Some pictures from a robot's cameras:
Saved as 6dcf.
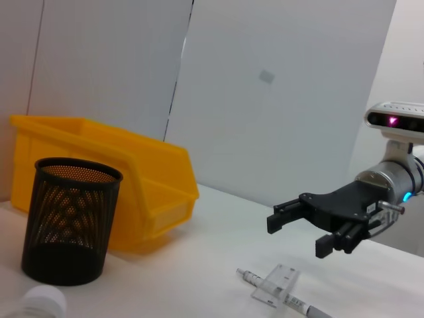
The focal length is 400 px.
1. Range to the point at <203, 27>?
34.4 in
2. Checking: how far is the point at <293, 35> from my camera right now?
32.2 in
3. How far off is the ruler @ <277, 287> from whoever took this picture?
18.1 in
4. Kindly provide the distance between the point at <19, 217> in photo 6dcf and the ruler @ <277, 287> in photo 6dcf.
12.9 in
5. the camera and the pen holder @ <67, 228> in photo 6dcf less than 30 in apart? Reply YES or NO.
YES
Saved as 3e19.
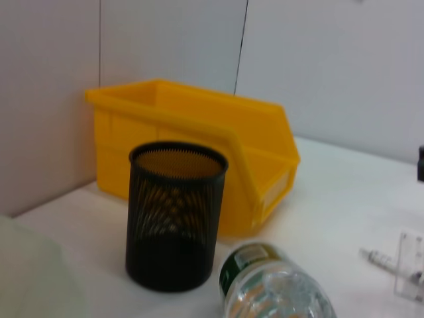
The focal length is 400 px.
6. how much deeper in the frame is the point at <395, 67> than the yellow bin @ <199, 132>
12.6 in
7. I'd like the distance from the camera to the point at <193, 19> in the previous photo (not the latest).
34.6 in
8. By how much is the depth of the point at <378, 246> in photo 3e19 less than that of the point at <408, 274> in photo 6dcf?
7.8 in
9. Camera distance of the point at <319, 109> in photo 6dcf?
32.1 in
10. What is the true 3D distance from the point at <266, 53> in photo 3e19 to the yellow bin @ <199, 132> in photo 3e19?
18.2 in
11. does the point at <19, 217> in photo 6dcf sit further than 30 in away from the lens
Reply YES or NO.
NO
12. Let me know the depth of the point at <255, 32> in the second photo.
31.1 in
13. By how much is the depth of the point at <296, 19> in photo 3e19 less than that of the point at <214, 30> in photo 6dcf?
4.6 in
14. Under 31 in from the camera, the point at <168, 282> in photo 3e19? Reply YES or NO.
YES
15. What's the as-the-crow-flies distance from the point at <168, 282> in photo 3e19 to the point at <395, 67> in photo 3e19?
22.8 in
